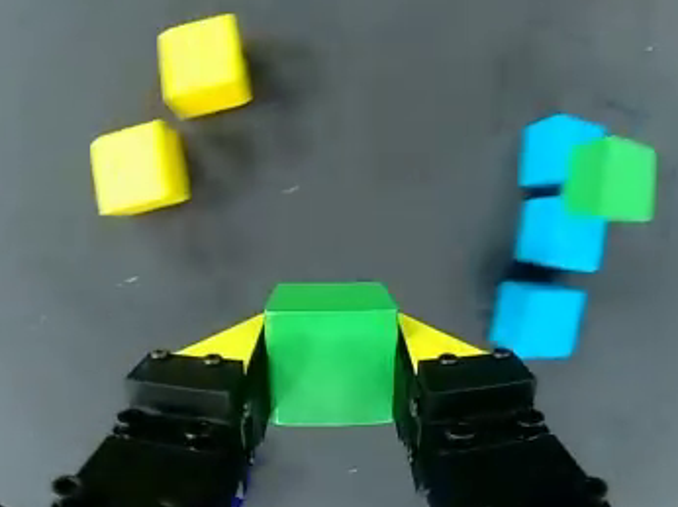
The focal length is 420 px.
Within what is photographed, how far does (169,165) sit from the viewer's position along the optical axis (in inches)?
5.97

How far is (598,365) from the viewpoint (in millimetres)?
201

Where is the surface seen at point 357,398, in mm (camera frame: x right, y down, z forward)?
(4, 35, 95)

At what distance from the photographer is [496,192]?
187 millimetres

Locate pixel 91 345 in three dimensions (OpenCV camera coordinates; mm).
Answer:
(-122, 52, 178)

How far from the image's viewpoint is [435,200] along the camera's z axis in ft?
0.60

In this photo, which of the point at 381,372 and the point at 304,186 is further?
the point at 304,186

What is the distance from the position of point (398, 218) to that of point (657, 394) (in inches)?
8.87

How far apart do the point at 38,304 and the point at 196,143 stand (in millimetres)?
122

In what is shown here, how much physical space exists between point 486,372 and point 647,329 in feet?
0.68

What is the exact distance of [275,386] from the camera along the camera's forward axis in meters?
0.09

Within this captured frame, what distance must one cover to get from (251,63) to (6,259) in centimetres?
16.8

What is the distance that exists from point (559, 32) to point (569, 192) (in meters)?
0.10

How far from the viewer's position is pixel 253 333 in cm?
9.4

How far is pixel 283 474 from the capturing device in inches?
7.52

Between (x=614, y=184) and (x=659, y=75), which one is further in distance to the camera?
(x=659, y=75)

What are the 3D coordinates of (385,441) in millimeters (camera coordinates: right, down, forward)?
(22, 96, 193)

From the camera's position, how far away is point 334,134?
0.18 m

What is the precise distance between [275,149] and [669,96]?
249 millimetres

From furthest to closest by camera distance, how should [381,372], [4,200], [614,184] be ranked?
[4,200] > [614,184] > [381,372]

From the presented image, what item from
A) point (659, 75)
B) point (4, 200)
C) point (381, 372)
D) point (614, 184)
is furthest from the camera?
point (659, 75)

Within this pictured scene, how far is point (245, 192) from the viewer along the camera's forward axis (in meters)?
0.18

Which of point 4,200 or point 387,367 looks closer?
point 387,367
